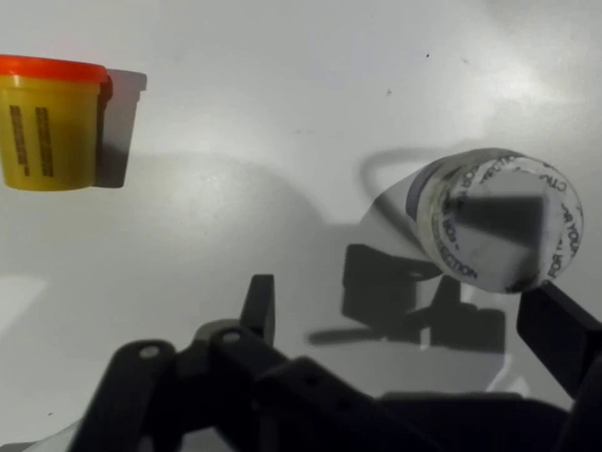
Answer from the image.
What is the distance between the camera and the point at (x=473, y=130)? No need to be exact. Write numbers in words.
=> Twenty-one centimetres
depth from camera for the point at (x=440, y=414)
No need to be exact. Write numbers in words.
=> Nine centimetres
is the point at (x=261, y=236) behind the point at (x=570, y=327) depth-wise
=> Yes
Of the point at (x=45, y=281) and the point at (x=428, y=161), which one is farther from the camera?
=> The point at (x=45, y=281)
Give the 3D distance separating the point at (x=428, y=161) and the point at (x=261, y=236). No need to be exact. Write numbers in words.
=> Nine centimetres
